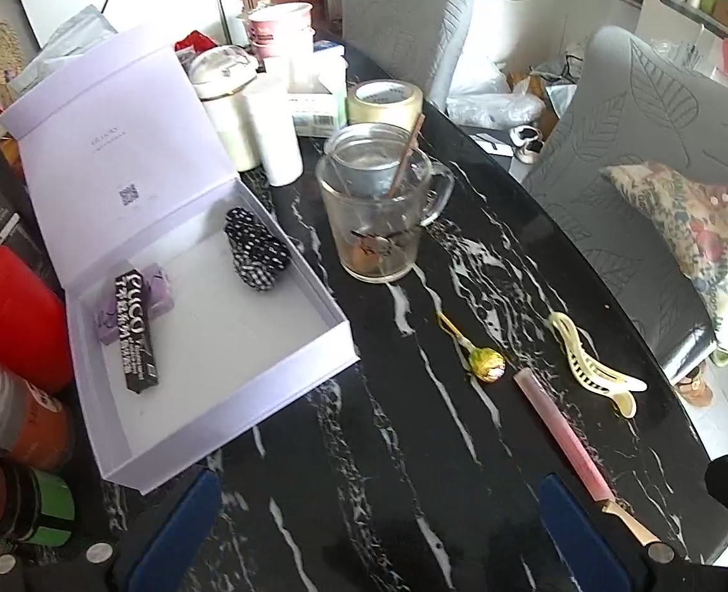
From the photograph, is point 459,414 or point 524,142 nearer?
point 459,414

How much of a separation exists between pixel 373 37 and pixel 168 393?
0.79m

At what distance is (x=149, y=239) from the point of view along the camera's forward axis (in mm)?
364

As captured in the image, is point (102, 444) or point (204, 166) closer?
point (102, 444)

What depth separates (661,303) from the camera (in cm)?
40.7

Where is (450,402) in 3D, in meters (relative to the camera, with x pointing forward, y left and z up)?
(0.293, -0.068, -0.083)

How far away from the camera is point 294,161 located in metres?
0.45

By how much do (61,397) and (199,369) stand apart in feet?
0.60

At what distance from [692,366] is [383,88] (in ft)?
1.91

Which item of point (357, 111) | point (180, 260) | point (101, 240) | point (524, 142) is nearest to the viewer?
point (101, 240)

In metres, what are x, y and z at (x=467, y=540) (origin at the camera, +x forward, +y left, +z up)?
(0.231, -0.074, -0.173)

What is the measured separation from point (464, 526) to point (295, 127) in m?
0.51

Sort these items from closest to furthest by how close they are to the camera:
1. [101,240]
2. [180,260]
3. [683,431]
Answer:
1. [683,431]
2. [101,240]
3. [180,260]

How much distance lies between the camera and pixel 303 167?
0.48m

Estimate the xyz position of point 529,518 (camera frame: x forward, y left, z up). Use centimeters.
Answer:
(23.5, -12.4, -16.1)

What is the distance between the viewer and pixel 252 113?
377 mm

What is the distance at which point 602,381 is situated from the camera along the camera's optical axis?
27.1 cm

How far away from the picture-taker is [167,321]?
1.157ft

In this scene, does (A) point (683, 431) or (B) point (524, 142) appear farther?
(B) point (524, 142)

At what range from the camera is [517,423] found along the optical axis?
0.28 m

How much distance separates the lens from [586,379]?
291 mm

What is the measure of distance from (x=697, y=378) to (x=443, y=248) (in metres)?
1.17

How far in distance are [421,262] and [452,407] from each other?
5.81 inches
